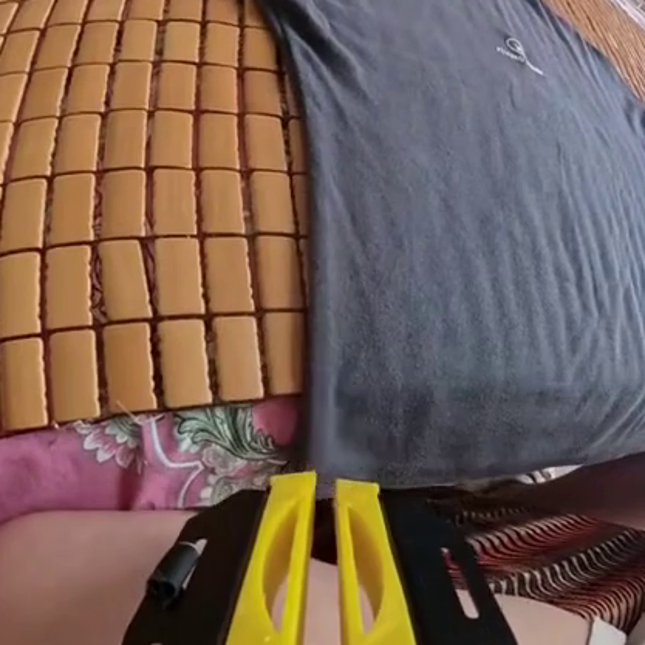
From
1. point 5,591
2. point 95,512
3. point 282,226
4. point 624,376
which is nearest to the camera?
point 5,591

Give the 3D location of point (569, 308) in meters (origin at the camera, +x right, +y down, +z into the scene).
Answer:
(0.179, -0.021, 0.296)

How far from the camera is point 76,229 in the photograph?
0.189 metres

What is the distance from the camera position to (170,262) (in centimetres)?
19.9

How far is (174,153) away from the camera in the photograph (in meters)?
0.219

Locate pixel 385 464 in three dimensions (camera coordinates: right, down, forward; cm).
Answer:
(3.6, 7.8, 23.3)

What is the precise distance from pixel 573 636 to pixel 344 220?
0.272 meters

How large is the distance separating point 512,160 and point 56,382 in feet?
1.093

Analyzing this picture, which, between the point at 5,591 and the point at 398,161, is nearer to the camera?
the point at 5,591

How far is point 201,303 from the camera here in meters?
0.198

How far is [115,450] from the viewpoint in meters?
0.176

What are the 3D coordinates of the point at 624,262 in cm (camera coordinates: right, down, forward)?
(27.0, -7.5, 35.2)

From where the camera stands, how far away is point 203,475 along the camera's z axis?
0.647ft

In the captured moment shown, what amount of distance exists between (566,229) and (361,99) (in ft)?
0.605

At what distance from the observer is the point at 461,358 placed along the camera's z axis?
242 millimetres

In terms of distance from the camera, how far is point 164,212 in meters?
0.206

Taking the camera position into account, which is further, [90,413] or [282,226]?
[282,226]

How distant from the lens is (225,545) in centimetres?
8.4

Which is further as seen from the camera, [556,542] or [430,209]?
[556,542]

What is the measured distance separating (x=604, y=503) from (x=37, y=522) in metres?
0.685

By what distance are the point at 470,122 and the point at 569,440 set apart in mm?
250

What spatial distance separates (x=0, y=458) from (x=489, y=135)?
0.367m

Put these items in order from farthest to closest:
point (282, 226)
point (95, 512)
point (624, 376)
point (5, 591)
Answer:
point (624, 376) > point (282, 226) > point (95, 512) > point (5, 591)
